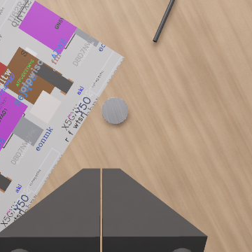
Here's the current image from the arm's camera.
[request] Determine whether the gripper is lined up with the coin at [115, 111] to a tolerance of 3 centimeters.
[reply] Yes
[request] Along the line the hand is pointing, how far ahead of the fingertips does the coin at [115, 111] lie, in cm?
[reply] 9.1 centimeters
